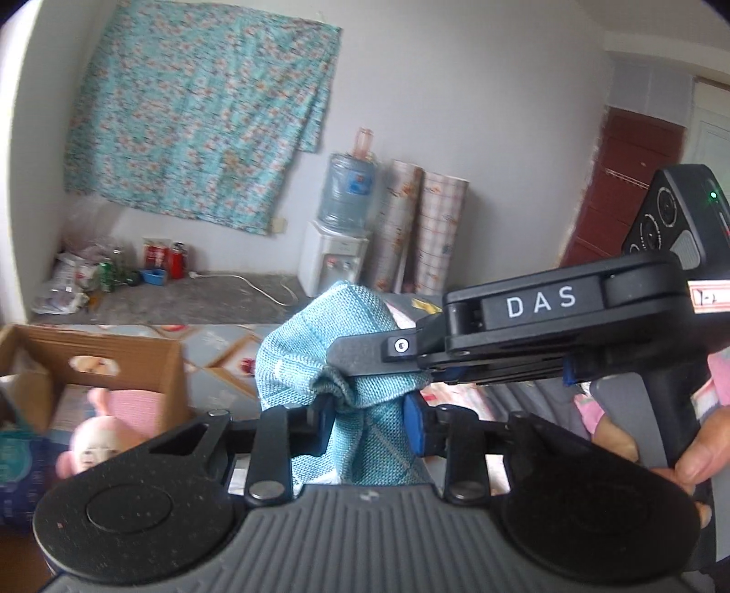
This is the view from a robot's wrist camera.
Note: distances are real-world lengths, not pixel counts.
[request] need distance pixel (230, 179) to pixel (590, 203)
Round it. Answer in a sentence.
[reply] The real-world distance between pixel (230, 179) and pixel (590, 203) is approximately 2.77 m.
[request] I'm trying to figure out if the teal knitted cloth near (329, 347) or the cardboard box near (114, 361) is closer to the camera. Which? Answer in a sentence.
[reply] Of the teal knitted cloth near (329, 347) and the cardboard box near (114, 361), the lower depth value goes to the teal knitted cloth.
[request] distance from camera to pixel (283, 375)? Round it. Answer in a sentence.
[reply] Pixel (283, 375) lies at roughly 0.14 m from the camera.
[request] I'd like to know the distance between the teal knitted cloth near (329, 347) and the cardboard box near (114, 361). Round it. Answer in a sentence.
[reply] The estimated distance from the cardboard box near (114, 361) to the teal knitted cloth near (329, 347) is 0.38 m.
